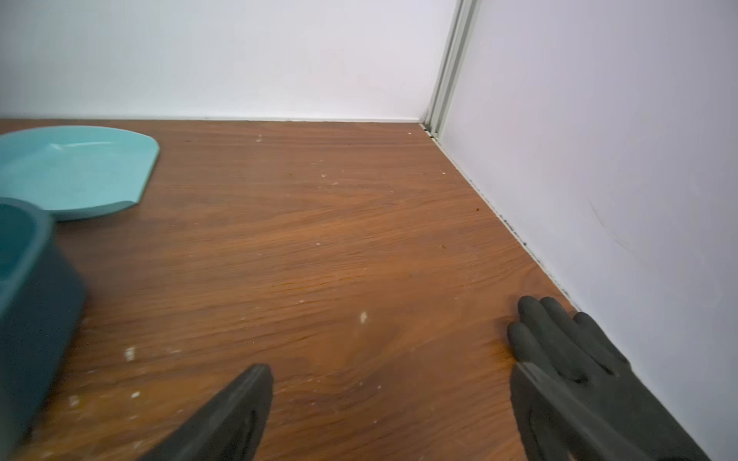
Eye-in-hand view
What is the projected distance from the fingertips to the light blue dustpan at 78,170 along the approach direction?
Still 23.0 centimetres.
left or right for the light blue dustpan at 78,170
The light blue dustpan at 78,170? left.
